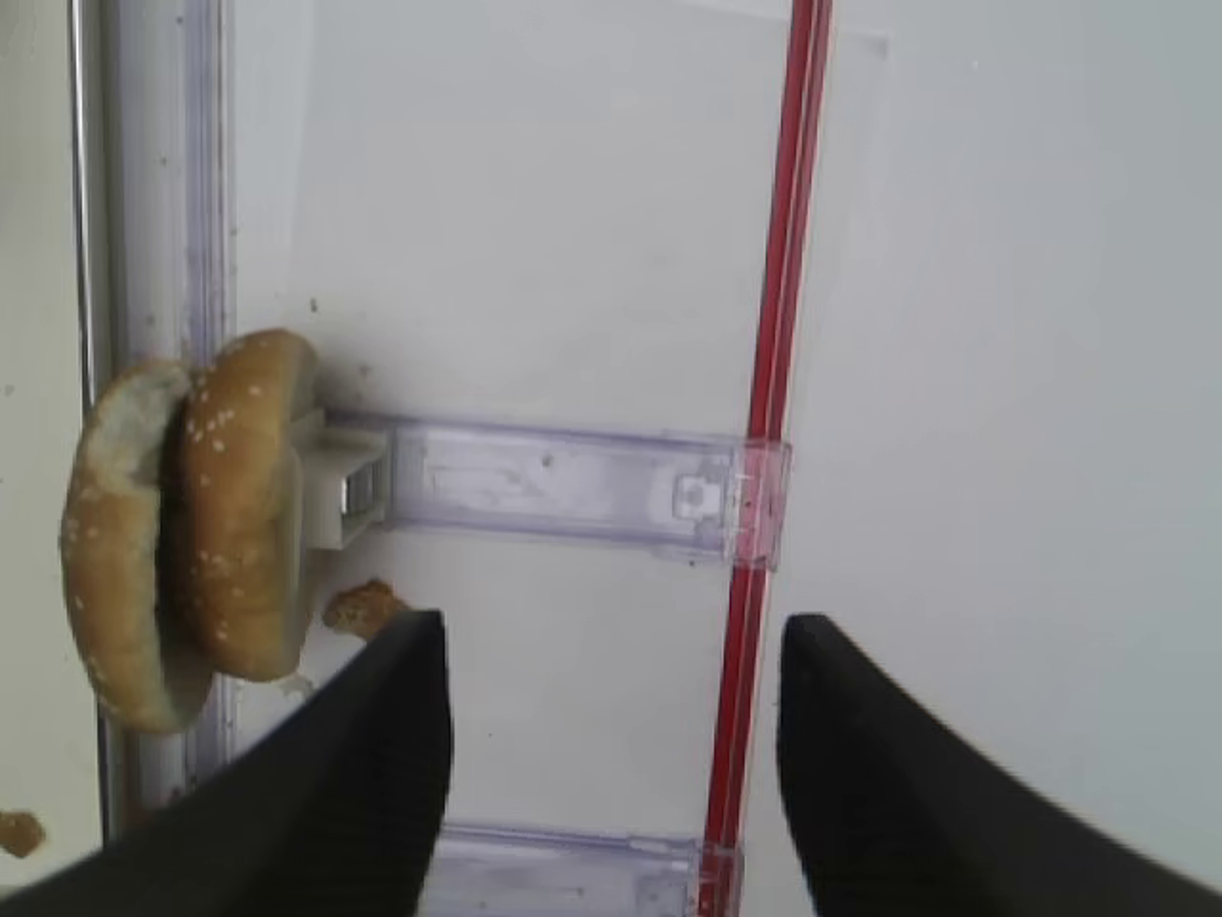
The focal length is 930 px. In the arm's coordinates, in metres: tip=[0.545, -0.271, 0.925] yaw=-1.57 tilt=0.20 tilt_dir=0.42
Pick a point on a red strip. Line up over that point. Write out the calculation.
Red strip: pixel (739, 639)
Spot straight below the gripper: (654, 437)
Gap right in the image ≈ 0.027 m
Gap up in the image ≈ -0.062 m
Image right, in the arm's axes = (cos(yaw), sin(yaw)) = (cos(-1.57), sin(-1.57)) = (0.001, -1.000)
Image up, in the arm's axes = (-sin(yaw), cos(yaw)) = (1.000, 0.001)
Move = gap right · image right + gap up · image up = 0.027 · (0.001, -1.000) + (-0.062) · (1.000, 0.001) = (-0.062, -0.027) m
Goal = tip + move = (0.545, -0.271) + (-0.062, -0.027) = (0.483, -0.298) m
Length of the move = √((-0.062)² + (-0.027)²) = 0.068 m
Lined up before the move (within 0.02 m)? 0.068 ≥ 0.02, so no
